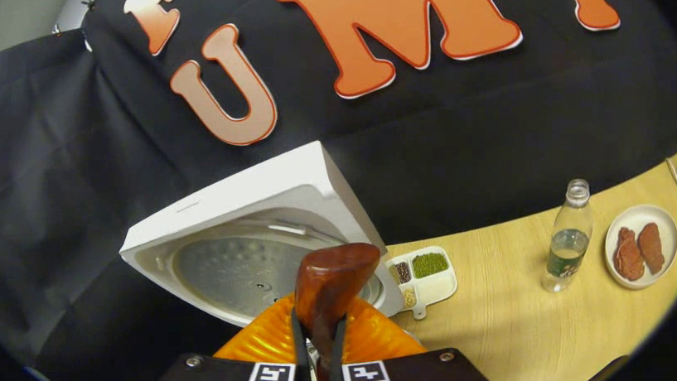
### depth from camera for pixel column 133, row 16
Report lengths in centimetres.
40.5

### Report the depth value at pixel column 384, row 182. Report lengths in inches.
21.6

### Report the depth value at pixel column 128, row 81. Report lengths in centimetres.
56.2

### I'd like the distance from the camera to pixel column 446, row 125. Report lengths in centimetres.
43.4

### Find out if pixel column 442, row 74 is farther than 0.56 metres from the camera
No.

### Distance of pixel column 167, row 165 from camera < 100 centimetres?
Yes.

